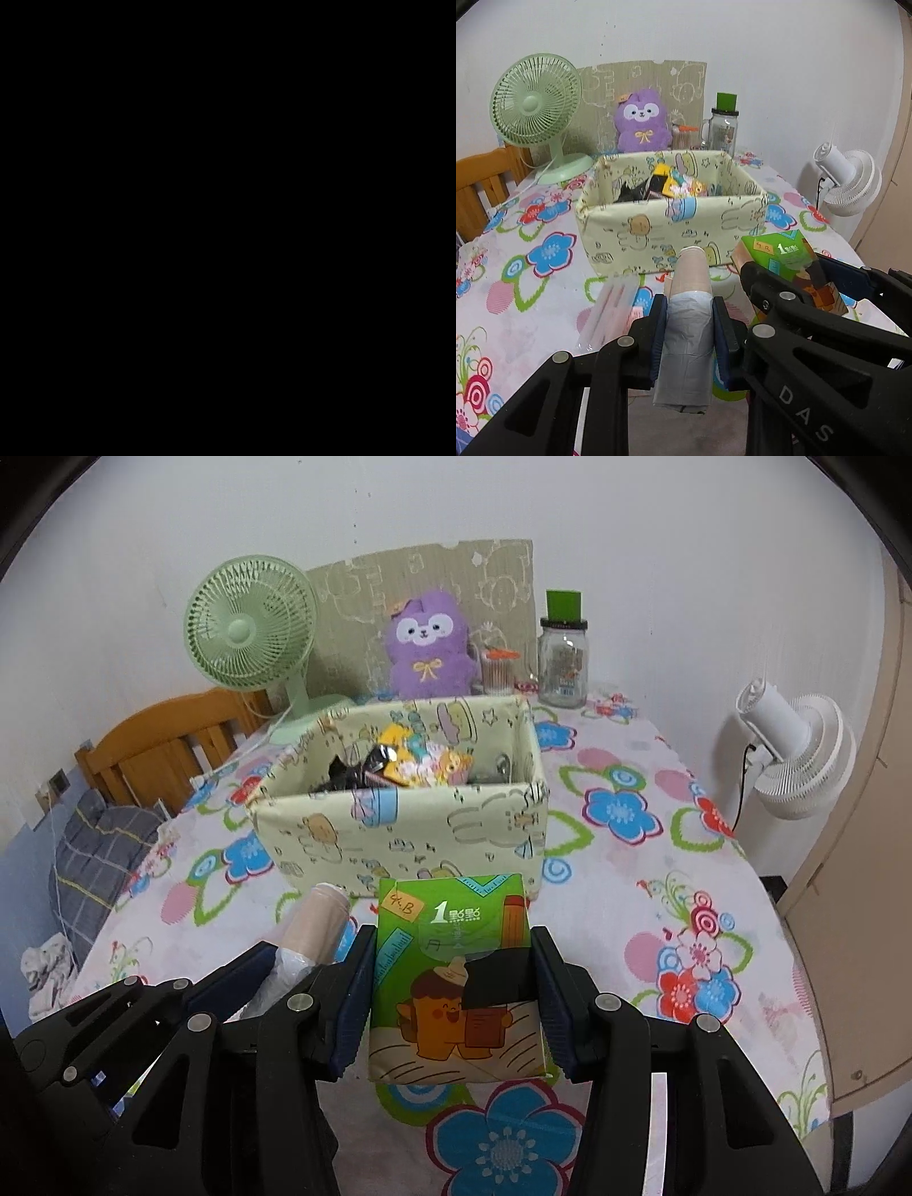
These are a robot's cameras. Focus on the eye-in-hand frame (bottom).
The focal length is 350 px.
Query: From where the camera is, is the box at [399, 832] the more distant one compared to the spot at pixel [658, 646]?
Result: no
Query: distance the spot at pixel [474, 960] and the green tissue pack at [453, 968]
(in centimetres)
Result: ~0.7 cm
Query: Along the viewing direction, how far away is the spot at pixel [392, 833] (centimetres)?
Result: ~20.5 cm
